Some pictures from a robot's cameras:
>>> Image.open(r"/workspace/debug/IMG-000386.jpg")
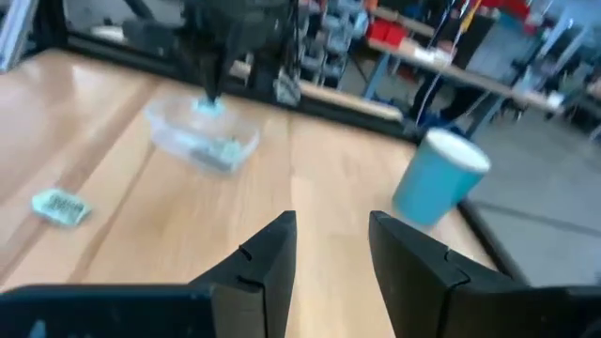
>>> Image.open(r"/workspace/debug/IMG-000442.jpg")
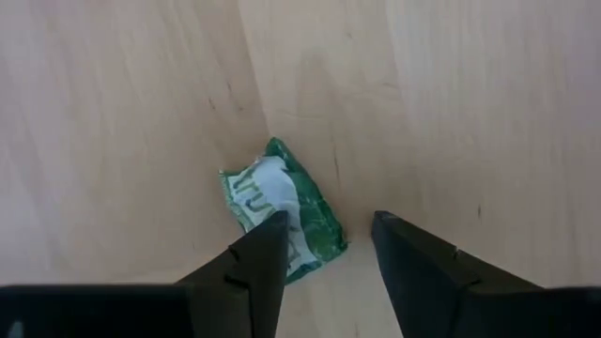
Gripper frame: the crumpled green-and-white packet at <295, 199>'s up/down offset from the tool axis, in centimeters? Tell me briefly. 1.1 cm up in the wrist view.
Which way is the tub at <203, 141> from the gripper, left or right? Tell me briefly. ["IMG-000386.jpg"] Left, I think.
